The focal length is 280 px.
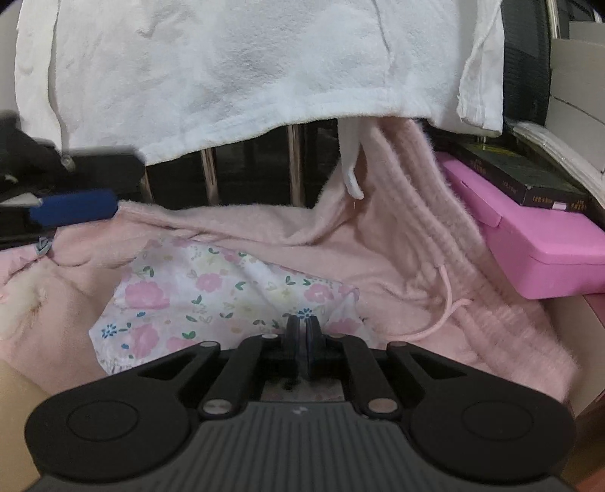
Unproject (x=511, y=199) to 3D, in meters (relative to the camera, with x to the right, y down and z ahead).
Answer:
(0.165, -0.047, 0.177)

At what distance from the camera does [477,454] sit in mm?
36

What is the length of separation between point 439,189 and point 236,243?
0.778 feet

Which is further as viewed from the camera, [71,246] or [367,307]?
[71,246]

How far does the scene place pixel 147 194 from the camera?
39.7 centimetres

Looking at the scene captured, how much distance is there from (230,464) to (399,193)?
0.210 m

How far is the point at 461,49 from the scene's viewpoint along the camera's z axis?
0.178 metres

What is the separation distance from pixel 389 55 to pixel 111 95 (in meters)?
0.340

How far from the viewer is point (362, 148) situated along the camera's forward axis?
241 millimetres

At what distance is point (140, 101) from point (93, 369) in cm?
30.8

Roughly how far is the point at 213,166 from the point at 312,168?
0.142 metres

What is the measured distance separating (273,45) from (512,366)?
0.310 metres

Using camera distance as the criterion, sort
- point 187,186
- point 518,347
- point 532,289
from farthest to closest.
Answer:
point 187,186 → point 518,347 → point 532,289

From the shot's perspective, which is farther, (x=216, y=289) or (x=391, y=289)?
(x=391, y=289)

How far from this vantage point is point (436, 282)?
0.687 feet

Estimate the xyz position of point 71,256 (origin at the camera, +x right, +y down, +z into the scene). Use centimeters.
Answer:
(-34.8, -0.2, 31.7)

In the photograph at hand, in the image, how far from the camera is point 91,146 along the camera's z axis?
0.308 metres

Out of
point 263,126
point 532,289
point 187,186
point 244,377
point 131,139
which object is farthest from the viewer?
point 187,186

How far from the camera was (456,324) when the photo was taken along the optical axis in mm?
196

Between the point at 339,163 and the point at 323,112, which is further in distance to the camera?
the point at 339,163

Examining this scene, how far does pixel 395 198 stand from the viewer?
21.6cm

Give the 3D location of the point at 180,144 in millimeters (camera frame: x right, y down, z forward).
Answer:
(-141, -130, 283)

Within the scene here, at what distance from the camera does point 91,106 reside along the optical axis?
0.891 ft
